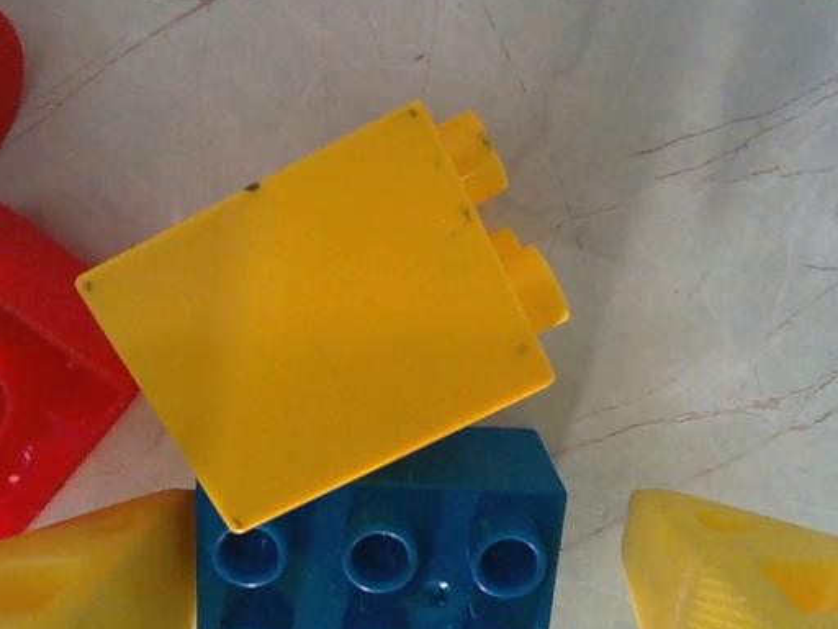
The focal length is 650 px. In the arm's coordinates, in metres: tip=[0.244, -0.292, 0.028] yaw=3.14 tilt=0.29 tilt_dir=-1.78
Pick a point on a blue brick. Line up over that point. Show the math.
Blue brick: at (421, 567)
Going straight down, the gripper lands at: (415, 525)
Gap right in the image ≈ 0.000 m
Gap up in the image ≈ 0.000 m
Image right, in the arm's axes = (cos(yaw), sin(yaw)) = (cos(3.14), sin(3.14)) = (-1.000, 0.002)
Image up, in the arm's axes = (-sin(yaw), cos(yaw)) = (-0.002, -1.000)
Move = gap right × image right + gap up × image up = 0.000 × (-1.000, 0.002) + 0.000 × (-0.002, -1.000) = (0.000, 0.000) m
Target = tip + move = (0.244, -0.292) + (0.000, 0.000) = (0.244, -0.292) m
Length of the move = √(0.000² + 0.000²) = 0.000 m
Lined up before the move (within 0.02 m)? 0.000 < 0.02, so yes
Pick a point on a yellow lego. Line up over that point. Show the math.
Yellow lego: at (337, 316)
Going straight down, the gripper lands at: (415, 525)
Gap right in the image ≈ -0.009 m
Gap up in the image ≈ 0.036 m
Image right, in the arm's axes = (cos(yaw), sin(yaw)) = (cos(3.14), sin(3.14)) = (-1.000, 0.002)
Image up, in the arm's axes = (-sin(yaw), cos(yaw)) = (-0.002, -1.000)
Move = gap right × image right + gap up × image up = -0.009 × (-1.000, 0.002) + 0.036 × (-0.002, -1.000) = (0.009, -0.036) m
Target = tip + move = (0.244, -0.292) + (0.009, -0.036) = (0.253, -0.328) m
Length of the move = √(0.009² + (-0.036)²) = 0.037 m
Lined up before the move (within 0.02 m)? 0.037 ≥ 0.02, so no
